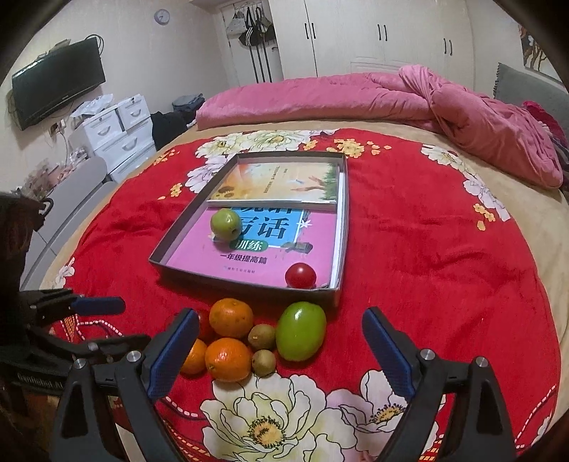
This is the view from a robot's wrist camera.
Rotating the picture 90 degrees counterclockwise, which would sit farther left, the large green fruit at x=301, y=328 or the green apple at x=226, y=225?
the green apple
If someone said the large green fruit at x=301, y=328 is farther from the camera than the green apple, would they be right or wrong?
wrong
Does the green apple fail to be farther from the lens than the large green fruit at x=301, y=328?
no
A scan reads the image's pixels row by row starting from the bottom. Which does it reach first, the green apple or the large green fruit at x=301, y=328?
the large green fruit
